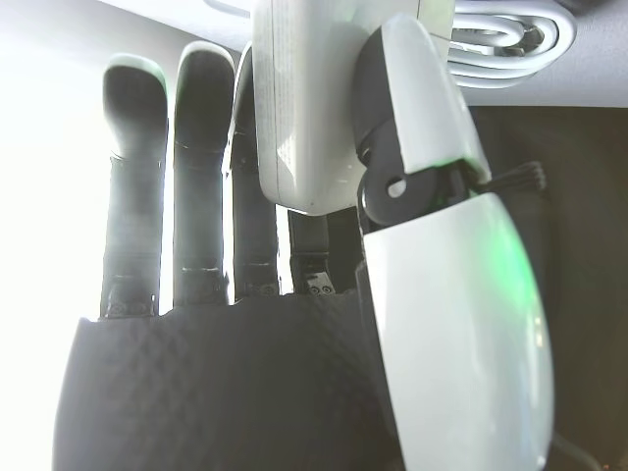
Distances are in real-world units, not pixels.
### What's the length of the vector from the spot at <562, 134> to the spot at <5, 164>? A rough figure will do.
75 cm

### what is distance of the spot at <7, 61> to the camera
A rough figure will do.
26 cm

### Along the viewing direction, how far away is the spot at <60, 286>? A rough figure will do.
30 cm

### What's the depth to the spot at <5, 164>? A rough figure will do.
27 cm

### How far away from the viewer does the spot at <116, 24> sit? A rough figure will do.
30 cm

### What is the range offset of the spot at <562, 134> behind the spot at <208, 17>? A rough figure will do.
22 cm

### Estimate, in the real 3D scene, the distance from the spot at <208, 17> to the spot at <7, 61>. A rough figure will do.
18 cm

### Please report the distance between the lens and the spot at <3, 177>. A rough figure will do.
27 cm

